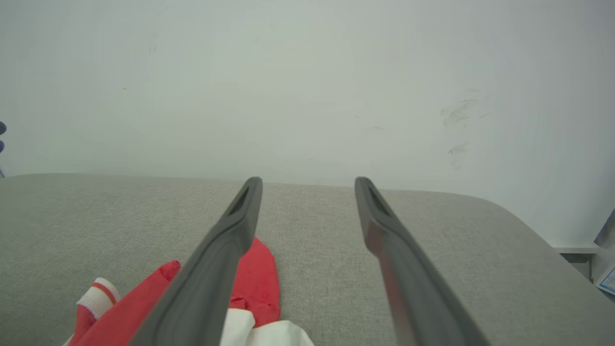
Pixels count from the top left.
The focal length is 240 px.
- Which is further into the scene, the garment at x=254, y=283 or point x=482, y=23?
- Point x=482, y=23
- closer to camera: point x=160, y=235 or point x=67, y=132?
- Point x=160, y=235
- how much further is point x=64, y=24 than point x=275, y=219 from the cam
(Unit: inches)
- 8.2 inches
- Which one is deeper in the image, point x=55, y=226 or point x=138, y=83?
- Point x=138, y=83
